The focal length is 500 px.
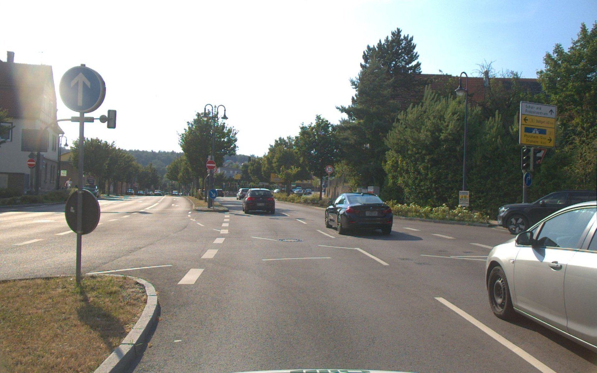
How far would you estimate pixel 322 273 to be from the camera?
9044mm

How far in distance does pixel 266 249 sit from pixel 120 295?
602 cm

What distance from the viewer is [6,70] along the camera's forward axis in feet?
151

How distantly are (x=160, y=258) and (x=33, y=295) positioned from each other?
4.17 meters

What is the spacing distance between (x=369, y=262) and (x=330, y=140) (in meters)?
29.9

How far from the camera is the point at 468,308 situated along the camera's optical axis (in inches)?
258

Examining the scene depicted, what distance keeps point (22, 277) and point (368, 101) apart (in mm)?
36516

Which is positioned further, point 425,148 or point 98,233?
point 425,148

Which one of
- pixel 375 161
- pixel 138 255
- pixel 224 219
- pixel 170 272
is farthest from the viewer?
pixel 375 161

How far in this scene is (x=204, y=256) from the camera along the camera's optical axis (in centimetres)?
1095

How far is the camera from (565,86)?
37.7 metres

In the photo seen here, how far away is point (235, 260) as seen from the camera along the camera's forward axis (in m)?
10.5

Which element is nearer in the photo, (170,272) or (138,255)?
(170,272)

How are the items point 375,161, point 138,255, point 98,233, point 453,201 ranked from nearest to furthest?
point 138,255
point 98,233
point 453,201
point 375,161

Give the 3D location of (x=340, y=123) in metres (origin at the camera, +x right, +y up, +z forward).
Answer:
(3.22, 4.95, 43.59)

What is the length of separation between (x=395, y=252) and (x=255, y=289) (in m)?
5.39

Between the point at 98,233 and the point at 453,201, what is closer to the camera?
the point at 98,233

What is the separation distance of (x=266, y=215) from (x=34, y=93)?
96.5 feet

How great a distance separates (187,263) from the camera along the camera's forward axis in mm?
9805

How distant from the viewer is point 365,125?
41153mm

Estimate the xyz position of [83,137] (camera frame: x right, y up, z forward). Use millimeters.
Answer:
(-28234, 5567, 64385)

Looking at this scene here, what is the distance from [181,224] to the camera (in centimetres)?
1977

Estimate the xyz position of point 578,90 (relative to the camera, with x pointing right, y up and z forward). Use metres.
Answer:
(19.85, 6.41, 36.26)
